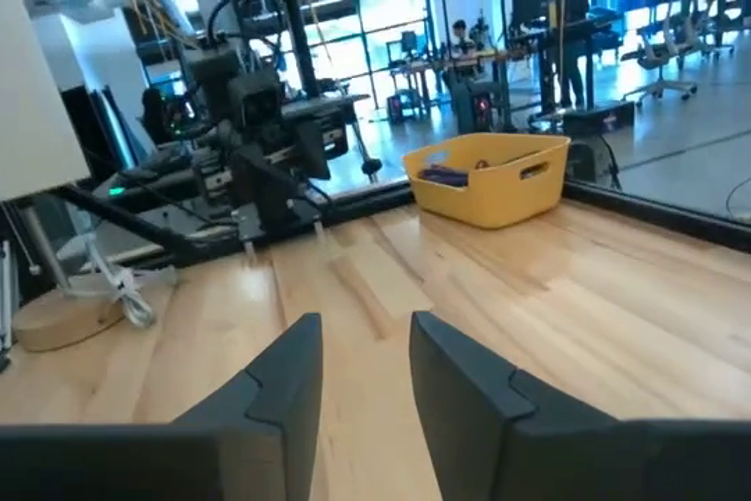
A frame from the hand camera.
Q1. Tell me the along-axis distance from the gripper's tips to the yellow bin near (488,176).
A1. About 16.1 in

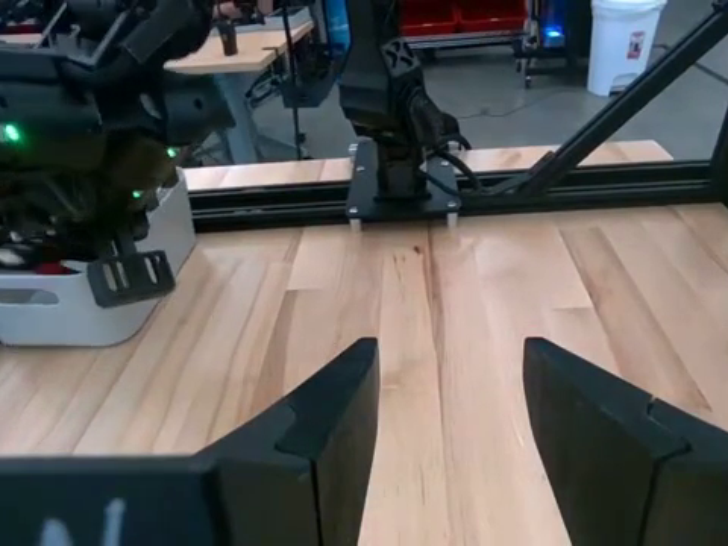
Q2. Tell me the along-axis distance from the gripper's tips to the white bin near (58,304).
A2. About 10.0 in

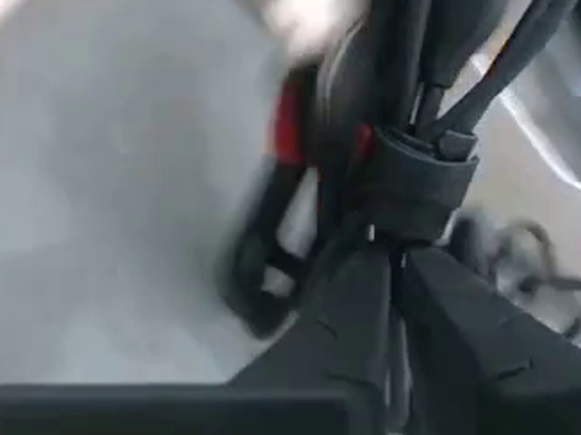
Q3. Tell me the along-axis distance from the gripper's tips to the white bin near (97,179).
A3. About 1.2 in

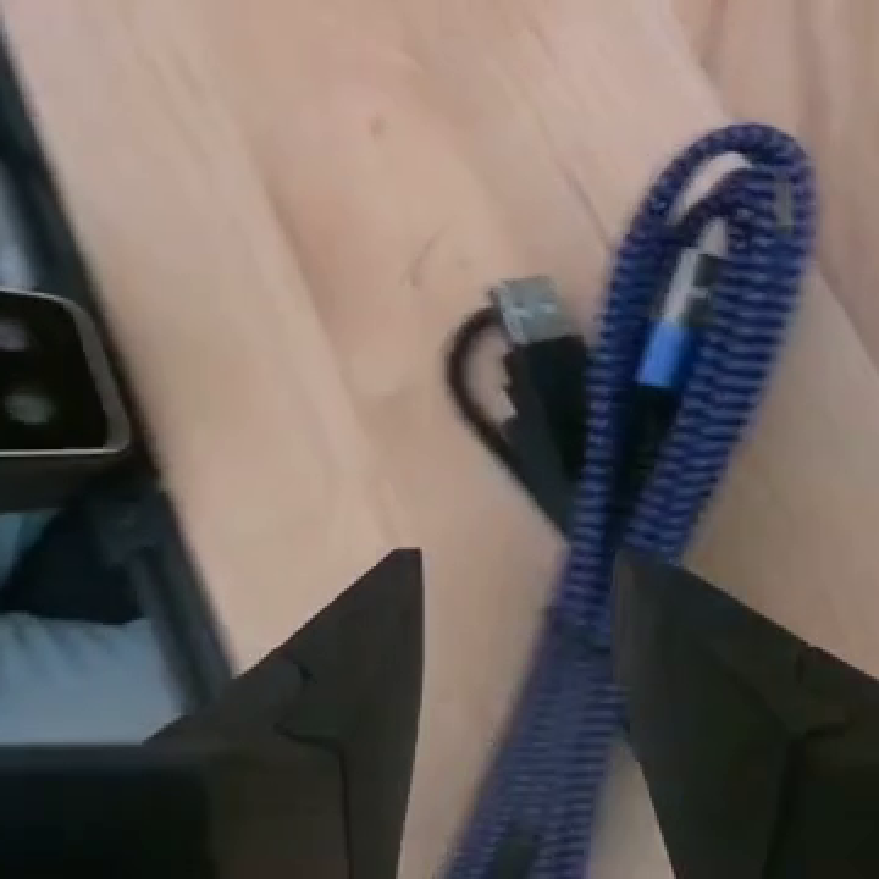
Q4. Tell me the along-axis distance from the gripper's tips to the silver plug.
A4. About 1.9 in

